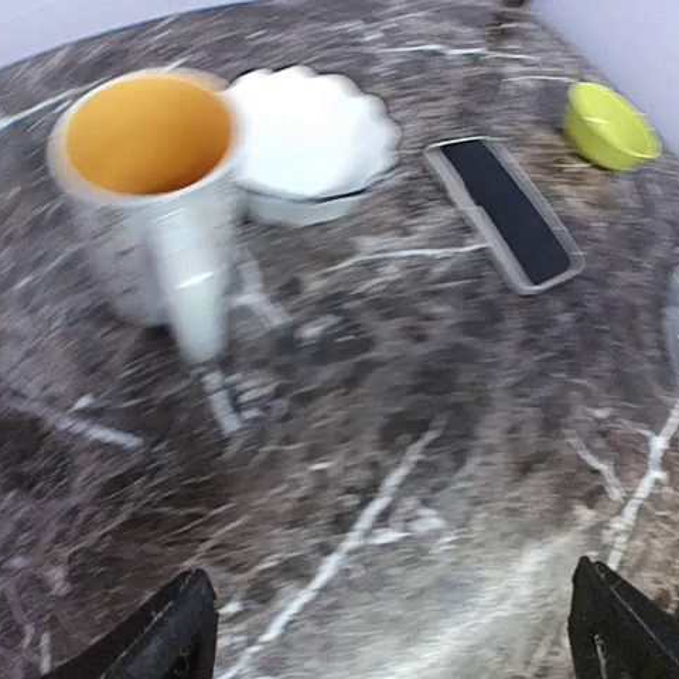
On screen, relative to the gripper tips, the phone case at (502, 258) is higher.
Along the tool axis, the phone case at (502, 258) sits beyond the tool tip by 29.8 centimetres.
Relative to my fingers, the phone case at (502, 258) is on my right.
